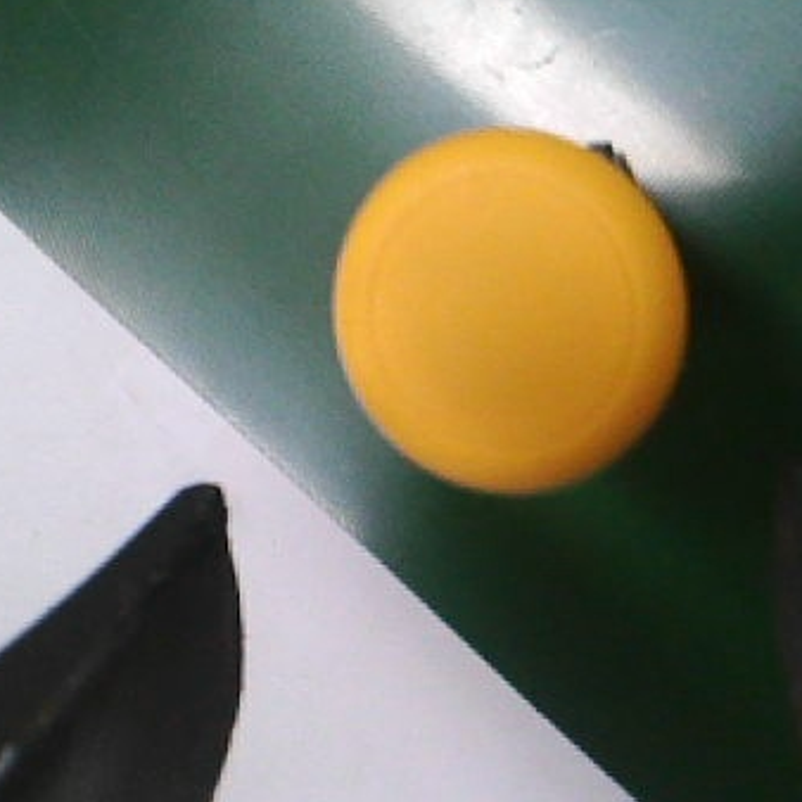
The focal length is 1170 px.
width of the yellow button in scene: 1.5 inches
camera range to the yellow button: 4.7 inches
